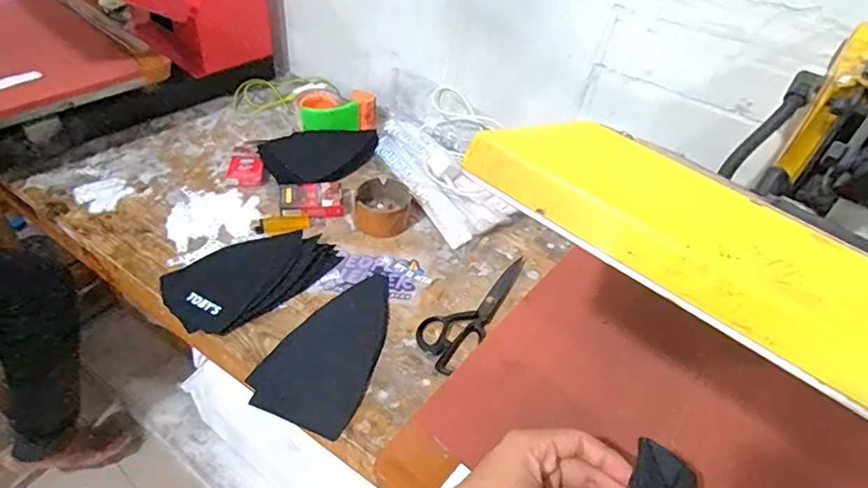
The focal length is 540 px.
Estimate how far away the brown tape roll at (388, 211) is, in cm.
82.3
